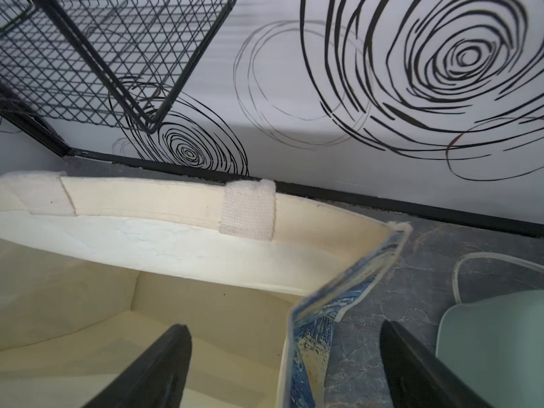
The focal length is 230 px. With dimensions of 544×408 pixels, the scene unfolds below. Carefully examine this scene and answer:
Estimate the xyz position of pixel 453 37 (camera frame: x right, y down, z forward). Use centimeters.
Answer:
(17.6, -15.0, 21.0)

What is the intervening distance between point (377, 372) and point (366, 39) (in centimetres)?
38.9

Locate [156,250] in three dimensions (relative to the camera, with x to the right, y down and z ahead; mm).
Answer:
(-93, 35, 192)

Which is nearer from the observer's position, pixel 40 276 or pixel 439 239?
pixel 40 276

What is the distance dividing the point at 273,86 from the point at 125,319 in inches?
15.80

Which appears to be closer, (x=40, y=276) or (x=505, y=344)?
(x=505, y=344)

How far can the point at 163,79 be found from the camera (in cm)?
37.4

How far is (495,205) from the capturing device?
35.8 centimetres

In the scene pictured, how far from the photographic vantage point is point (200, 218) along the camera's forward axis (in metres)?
0.17

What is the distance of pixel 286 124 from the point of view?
37.6 centimetres

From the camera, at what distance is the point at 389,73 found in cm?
25.7

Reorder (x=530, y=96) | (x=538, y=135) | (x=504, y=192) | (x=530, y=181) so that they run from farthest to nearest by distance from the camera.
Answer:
1. (x=504, y=192)
2. (x=530, y=181)
3. (x=538, y=135)
4. (x=530, y=96)

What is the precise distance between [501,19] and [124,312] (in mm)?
580

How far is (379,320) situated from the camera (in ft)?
1.09

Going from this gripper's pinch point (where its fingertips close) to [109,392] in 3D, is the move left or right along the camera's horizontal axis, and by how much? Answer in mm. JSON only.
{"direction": "left", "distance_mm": 50}

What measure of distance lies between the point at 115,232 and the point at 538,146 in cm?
46.5

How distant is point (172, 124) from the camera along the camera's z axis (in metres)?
0.48

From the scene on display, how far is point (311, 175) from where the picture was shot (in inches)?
18.04

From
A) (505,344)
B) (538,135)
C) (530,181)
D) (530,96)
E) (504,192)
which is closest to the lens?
(505,344)

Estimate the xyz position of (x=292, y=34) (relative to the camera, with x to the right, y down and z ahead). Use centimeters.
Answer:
(2.5, -18.1, 26.0)

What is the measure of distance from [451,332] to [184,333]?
0.33 metres

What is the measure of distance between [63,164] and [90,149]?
2.79 inches

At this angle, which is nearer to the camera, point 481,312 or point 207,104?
point 481,312

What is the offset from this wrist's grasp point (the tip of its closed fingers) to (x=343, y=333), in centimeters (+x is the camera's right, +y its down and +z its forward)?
(10.1, 12.9, 24.1)

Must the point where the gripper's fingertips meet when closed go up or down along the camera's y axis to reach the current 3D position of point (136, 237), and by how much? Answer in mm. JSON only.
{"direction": "up", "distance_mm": 26}

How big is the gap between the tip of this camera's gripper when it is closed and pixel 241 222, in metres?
0.08

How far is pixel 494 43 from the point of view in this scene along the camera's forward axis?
202 mm
